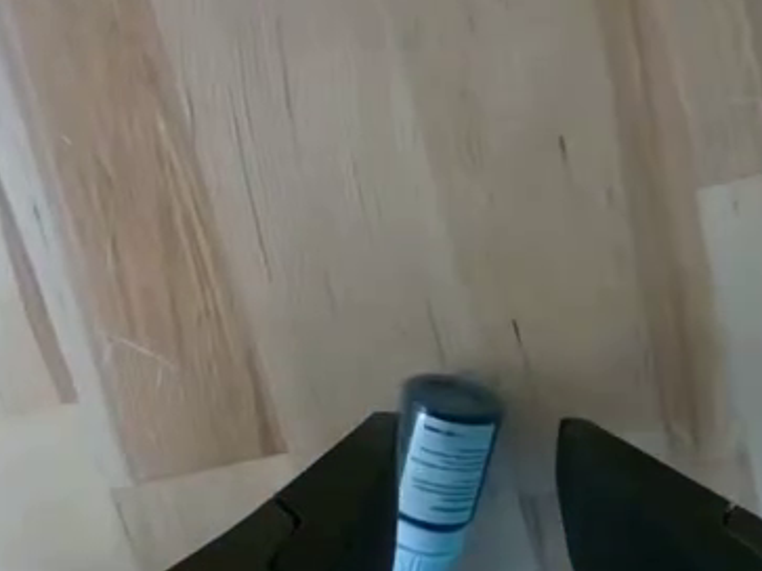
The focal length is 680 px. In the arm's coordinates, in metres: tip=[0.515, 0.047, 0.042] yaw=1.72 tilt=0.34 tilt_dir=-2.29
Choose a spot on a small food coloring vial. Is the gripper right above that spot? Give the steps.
Small food coloring vial: pixel (441, 483)
Where the gripper would land: (500, 433)
Gap right in the picture ≈ -0.009 m
Gap up in the picture ≈ -0.009 m
Picture right, in the arm's axes = (cos(yaw), sin(yaw)) = (cos(1.72), sin(1.72)) = (-0.149, 0.989)
Picture up, in the arm's axes = (-sin(yaw), cos(yaw)) = (-0.989, -0.149)
Move = gap right × picture right + gap up × picture up = -0.009 × (-0.149, 0.989) + (-0.009) × (-0.989, -0.149) = (0.010, -0.008) m
Target = tip + move = (0.515, 0.047) + (0.010, -0.008) = (0.525, 0.039) m
Length of the move = √(0.010² + (-0.008)²) = 0.013 m
Lined up (within 0.02 m)? 0.013 < 0.02, so yes
